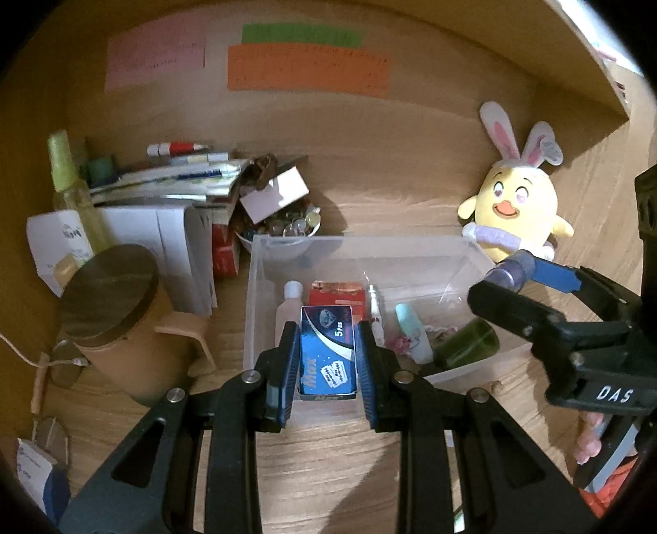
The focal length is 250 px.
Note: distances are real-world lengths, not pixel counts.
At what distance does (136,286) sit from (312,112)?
278 millimetres

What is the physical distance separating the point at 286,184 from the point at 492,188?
32.5cm

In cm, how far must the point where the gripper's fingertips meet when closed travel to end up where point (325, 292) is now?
11.8

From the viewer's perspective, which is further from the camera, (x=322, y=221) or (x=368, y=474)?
(x=322, y=221)

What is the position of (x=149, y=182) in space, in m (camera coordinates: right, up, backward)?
(-0.171, 0.080, -0.187)

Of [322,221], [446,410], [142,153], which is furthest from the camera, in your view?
[322,221]

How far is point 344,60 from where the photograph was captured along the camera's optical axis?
0.238m

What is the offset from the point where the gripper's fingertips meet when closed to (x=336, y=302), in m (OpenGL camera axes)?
(0.008, 0.000, -0.111)

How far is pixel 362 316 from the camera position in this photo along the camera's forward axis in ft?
0.778

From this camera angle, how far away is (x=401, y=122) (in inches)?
12.10

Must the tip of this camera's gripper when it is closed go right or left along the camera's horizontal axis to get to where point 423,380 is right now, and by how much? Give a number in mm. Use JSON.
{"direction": "right", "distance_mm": 32}

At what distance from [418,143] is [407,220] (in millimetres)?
135

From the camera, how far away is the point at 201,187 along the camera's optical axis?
18.6 centimetres

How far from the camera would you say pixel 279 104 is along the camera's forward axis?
0.263 metres

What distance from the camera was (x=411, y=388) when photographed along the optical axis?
7.1cm

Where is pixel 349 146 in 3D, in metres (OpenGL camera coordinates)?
(0.029, 0.164, -0.319)

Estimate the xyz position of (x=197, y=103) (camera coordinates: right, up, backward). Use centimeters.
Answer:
(-16.1, 19.9, -23.1)

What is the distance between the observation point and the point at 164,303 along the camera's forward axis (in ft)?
0.459

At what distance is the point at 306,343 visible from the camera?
11.9cm

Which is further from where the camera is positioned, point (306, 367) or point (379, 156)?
point (379, 156)

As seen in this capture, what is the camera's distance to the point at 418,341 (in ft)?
0.722

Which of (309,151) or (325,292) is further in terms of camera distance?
(309,151)

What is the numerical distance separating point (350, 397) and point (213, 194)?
17.6 centimetres

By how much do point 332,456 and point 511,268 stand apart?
18.6 cm

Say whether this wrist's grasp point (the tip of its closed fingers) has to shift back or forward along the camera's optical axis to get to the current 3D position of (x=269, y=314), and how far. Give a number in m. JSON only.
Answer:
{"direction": "forward", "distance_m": 0.100}

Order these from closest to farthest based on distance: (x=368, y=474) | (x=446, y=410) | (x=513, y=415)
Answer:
(x=446, y=410) → (x=368, y=474) → (x=513, y=415)

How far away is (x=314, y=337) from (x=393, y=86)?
329mm
